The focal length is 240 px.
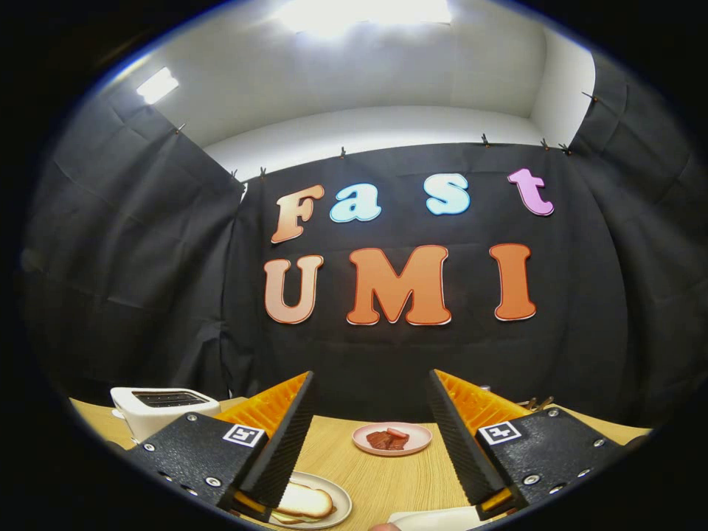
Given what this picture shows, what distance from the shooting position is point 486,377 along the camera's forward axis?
61.5 centimetres

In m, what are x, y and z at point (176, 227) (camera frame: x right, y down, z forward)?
(-0.928, -0.235, 0.993)

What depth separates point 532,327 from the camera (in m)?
0.615

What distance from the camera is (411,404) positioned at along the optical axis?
66.8 centimetres

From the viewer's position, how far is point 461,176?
0.926 m

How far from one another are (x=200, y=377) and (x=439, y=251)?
126.7cm

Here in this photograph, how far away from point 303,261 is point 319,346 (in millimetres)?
424

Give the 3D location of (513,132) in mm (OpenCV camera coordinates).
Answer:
(1348, -1372, 1443)

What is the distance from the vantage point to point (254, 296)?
1120 millimetres

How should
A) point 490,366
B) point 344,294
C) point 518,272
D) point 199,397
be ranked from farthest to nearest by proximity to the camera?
point 344,294, point 518,272, point 490,366, point 199,397

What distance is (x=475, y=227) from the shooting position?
0.817 meters

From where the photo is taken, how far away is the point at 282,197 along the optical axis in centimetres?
129.2

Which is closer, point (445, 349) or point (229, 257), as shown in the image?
point (445, 349)

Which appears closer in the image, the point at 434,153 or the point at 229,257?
the point at 434,153

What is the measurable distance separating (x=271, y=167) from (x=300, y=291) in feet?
3.743

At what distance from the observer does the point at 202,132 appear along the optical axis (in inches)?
80.22

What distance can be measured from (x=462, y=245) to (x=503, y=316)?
1.065 ft

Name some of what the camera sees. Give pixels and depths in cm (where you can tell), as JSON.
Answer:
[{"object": "white toaster", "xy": [153, 410]}, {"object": "pale plate", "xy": [335, 509]}, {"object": "wooden tabletop", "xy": [375, 476]}, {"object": "tray", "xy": [431, 520]}, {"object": "pink plate", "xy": [391, 439], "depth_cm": 41.2}]
